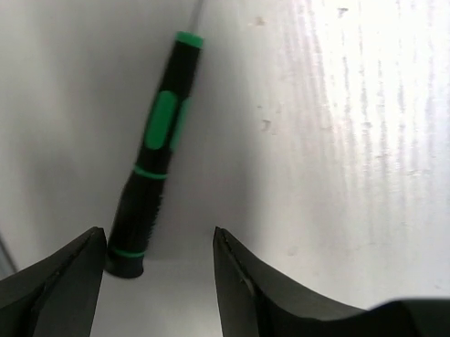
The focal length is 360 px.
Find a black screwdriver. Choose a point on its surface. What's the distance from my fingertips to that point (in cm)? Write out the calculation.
Where the fingertips would meet: pixel (158, 237), depth ≈ 14.9 cm
Black screwdriver: pixel (156, 155), depth ≈ 13.0 cm
Ahead = object depth - fingertip depth = 13.0 - 14.9 = -1.9 cm
Right of the fingertips ≈ 0.0 cm
Down from the fingertips ≈ -3.2 cm
Total distance = √(ahead² + right² + down²) = √((-1.9)² + 0.0² + (-3.2)²) = 3.7 cm
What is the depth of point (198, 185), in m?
0.143
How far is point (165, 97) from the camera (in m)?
0.123
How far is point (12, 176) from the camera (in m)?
0.158
